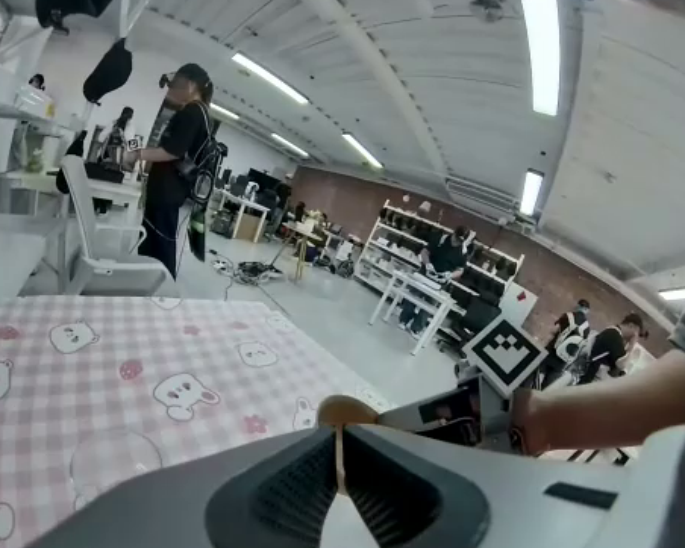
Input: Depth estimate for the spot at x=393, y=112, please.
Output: Approx. 3.10 m.
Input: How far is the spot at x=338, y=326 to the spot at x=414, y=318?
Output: Approx. 1.40 m.
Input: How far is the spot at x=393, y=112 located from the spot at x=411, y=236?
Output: Approx. 2.29 m.
